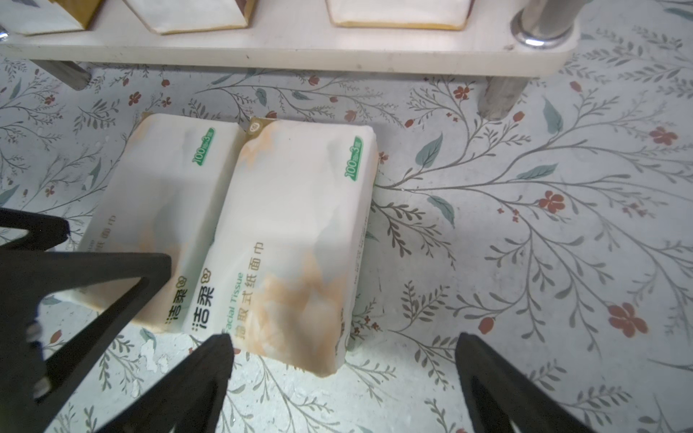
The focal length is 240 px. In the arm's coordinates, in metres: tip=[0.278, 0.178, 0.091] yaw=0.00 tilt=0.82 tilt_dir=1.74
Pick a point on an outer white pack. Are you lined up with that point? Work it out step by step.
Outer white pack: at (275, 291)
Going straight down, the gripper lands at: (366, 330)
Error right in the image ≈ -0.041 m
Error up in the image ≈ 0.022 m
Image right, in the arm's axes = (cos(yaw), sin(yaw)) = (cos(0.00), sin(0.00)) = (1.000, 0.000)
Image up, in the arm's axes = (-sin(yaw), cos(yaw)) = (0.000, 1.000)
Move = error right * image right + error up * image up = -0.041 * (1.000, 0.000) + 0.022 * (0.000, 1.000) = (-0.041, 0.022) m
Target = tip + move = (0.278, 0.178) + (-0.041, 0.022) = (0.237, 0.200) m
Distance to move = sqrt((-0.041)^2 + 0.022^2) = 0.047 m
Lined up (within 0.02 m)? 0.047 >= 0.02, so no
